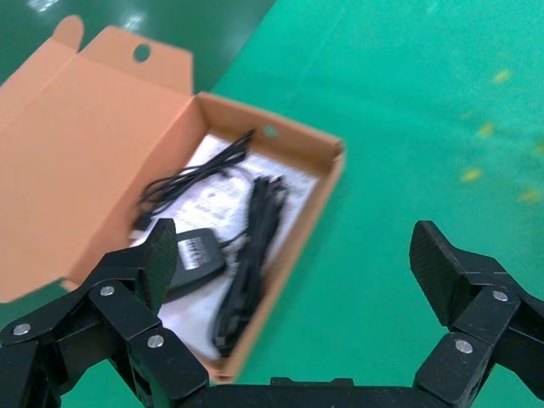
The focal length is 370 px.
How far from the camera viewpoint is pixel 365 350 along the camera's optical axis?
0.311 metres

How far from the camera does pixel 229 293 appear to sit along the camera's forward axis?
1.087 feet

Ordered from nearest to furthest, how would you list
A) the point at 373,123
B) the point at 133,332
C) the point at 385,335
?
the point at 133,332 → the point at 385,335 → the point at 373,123

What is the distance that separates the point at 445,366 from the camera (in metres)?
0.077

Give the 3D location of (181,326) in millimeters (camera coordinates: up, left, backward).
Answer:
(-114, 84, -342)

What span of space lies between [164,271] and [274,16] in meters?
0.450

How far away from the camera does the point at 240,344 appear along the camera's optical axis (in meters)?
0.313

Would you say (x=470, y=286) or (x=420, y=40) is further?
(x=420, y=40)

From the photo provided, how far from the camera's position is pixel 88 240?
0.343m

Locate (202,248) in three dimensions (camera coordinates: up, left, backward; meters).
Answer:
(-0.042, 0.065, -0.347)

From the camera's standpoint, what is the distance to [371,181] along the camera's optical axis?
1.223 feet

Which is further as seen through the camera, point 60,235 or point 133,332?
point 60,235

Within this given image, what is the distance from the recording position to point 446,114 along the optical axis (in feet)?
1.279

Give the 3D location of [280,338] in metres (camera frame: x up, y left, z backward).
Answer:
(-0.120, -0.007, -0.326)

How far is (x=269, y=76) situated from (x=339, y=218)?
0.664 feet

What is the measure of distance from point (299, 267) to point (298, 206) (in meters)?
0.061

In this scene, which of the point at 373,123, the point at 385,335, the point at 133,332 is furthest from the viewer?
the point at 373,123

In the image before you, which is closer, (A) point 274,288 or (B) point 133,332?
(B) point 133,332

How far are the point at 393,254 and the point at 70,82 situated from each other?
418 mm

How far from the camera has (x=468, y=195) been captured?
13.81 inches

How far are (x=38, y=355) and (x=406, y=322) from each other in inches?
11.53

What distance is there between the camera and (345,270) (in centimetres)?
34.1

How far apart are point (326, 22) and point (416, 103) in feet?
0.545
